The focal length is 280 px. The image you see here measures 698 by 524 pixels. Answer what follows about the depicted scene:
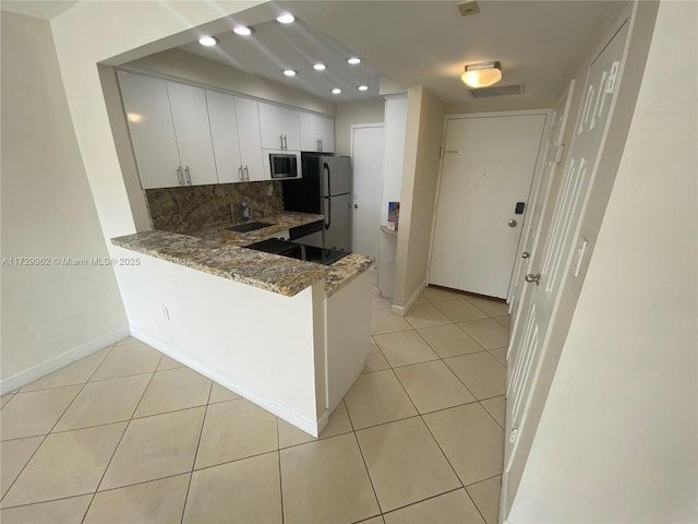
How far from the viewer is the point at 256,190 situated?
3.44m

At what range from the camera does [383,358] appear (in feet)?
7.53

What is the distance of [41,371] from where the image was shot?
2068 mm

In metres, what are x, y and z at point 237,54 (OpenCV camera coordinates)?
(-0.90, -1.68, 2.27)

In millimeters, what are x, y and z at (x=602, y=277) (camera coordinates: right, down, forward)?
(678, 42, 754)

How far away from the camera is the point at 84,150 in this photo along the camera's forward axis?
6.64 feet

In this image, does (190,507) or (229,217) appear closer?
(190,507)

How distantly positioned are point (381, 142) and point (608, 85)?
126 inches

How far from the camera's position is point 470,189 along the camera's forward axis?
3.11 metres

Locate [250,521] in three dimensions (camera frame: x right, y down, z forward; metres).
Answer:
(-0.44, 1.15, 1.25)

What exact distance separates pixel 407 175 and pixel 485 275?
1.61 metres

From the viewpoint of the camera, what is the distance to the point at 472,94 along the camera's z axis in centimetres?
244

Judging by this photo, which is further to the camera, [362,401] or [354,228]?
[354,228]

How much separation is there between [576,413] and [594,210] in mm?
638

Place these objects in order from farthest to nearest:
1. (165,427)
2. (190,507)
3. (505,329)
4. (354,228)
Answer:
(354,228)
(505,329)
(165,427)
(190,507)

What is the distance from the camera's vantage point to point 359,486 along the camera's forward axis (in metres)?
1.39

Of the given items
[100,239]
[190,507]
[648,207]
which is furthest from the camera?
[100,239]

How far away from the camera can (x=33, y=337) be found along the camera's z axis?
2.01 meters

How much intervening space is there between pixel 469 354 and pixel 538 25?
215cm

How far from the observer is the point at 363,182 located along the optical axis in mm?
4125

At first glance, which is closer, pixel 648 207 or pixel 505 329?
pixel 648 207

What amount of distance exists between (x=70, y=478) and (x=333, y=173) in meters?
3.43

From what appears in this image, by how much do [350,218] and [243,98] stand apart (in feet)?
6.91
